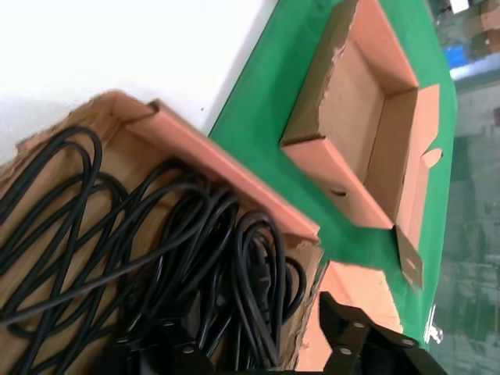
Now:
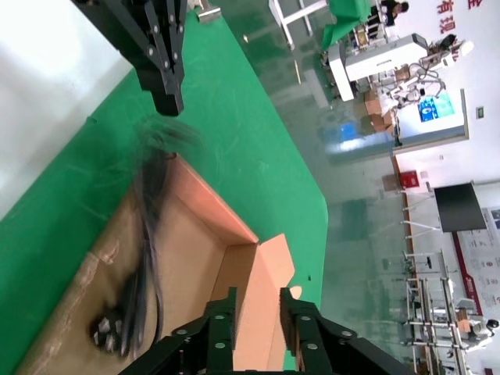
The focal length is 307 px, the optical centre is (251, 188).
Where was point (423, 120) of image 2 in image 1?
out of view
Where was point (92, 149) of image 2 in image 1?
out of view
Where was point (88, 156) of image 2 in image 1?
out of view
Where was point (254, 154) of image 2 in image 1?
[401, 23]
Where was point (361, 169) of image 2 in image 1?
[468, 101]
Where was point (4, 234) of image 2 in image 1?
[271, 29]
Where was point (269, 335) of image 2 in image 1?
[414, 184]
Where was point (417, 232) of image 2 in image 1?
out of view
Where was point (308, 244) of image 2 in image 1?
[441, 126]
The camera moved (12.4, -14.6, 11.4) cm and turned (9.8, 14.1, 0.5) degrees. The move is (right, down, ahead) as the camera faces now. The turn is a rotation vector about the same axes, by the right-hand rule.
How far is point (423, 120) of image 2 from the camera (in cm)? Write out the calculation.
Same point in image 1: out of view, so can't triangulate
Depth: about 624.7 cm
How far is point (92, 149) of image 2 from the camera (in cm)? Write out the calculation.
Same point in image 1: out of view, so can't triangulate
Depth: about 30.1 cm
